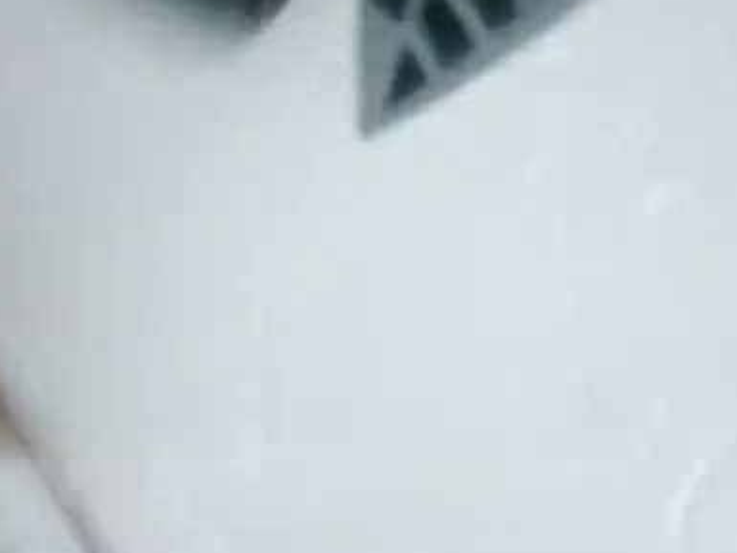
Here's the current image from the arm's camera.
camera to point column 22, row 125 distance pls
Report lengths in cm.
around 21.4 cm
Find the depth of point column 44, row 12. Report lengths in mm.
around 214 mm
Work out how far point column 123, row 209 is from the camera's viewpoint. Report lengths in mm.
around 216 mm
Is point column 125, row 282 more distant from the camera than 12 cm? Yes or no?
yes
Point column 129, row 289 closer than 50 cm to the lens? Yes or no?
yes
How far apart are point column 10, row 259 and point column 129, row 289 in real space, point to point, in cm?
around 2.8 cm
